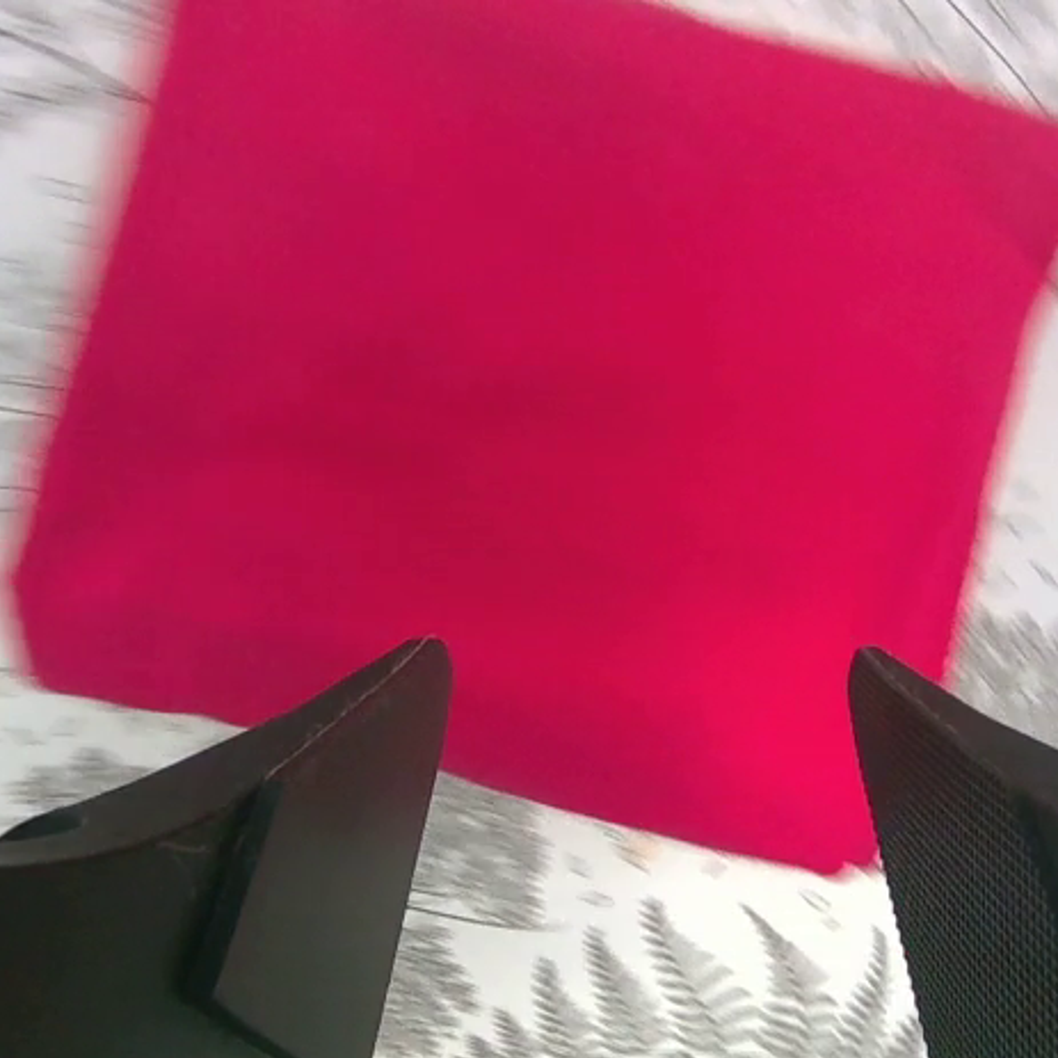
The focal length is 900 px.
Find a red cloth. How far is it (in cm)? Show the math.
Pixel: (563, 337)
Endpoints: (103, 279), (976, 516)
Size in the image = √((976 − 103)² + (516 − 279)²) = 905 px
Real size ≈ 24.9 cm
Distance from the camera = focal length × real size ÷ size in the image = 900 × 24.9 ÷ 905 = 24.8 cm
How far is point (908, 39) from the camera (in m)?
0.24
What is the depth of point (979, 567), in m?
0.26
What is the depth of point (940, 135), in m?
0.24
